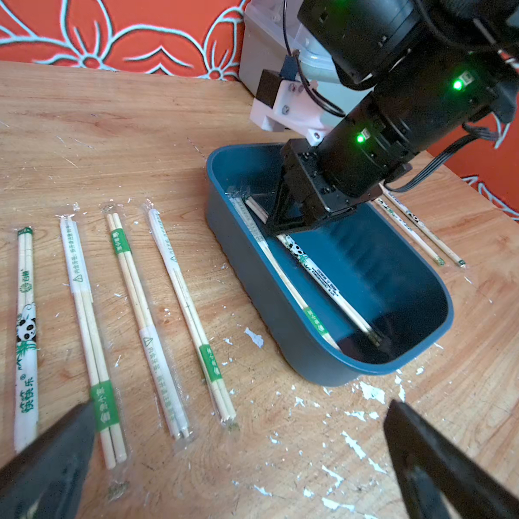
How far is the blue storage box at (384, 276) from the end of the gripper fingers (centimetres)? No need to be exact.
26
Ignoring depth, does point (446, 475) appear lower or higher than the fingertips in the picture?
lower
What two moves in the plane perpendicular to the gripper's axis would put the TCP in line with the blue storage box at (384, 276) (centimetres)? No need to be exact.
right: 16, down: 7
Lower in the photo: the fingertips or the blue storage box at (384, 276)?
the fingertips
